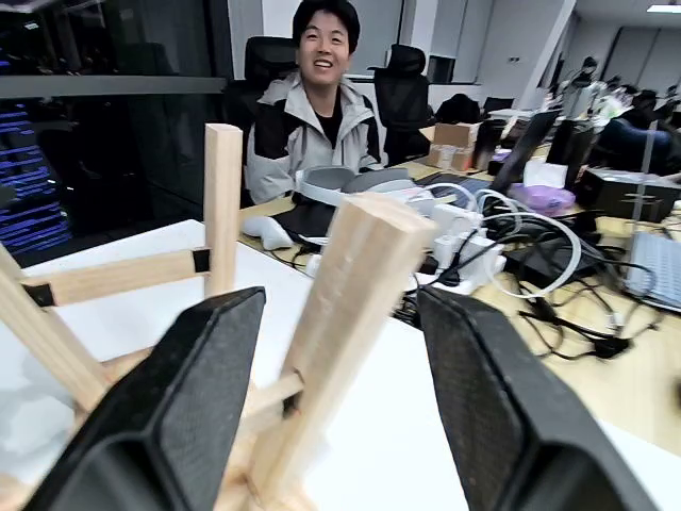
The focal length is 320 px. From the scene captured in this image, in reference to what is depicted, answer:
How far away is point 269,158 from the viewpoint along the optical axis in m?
1.050

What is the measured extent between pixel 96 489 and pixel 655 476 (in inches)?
16.10

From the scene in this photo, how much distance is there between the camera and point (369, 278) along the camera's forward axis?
0.417 ft

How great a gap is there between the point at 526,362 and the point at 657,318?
0.617 metres

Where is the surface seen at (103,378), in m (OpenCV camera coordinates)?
(-0.209, 0.092, 0.287)

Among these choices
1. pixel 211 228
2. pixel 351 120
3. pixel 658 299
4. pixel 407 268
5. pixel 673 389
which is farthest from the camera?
pixel 351 120

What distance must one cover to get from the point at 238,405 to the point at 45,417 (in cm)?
31.8

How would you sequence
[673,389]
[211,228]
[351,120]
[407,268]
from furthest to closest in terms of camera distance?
[351,120]
[673,389]
[211,228]
[407,268]

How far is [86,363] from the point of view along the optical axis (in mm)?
267

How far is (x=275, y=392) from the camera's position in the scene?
16.1 centimetres

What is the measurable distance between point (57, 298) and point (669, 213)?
1257 mm

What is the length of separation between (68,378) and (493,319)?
315mm

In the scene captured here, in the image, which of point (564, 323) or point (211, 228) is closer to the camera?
point (211, 228)

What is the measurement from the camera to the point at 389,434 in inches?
11.47

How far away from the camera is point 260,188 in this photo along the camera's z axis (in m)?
1.073

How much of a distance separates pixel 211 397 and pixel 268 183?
1063mm

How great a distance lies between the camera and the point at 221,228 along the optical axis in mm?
262

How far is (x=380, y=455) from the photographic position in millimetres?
275

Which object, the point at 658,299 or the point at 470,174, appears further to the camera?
the point at 470,174

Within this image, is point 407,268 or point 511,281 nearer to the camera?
point 407,268

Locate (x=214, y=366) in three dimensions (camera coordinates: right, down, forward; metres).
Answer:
(-0.027, 0.020, 0.069)

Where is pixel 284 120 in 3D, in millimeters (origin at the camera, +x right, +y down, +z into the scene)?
(-177, -493, 1035)

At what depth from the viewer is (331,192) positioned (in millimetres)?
587
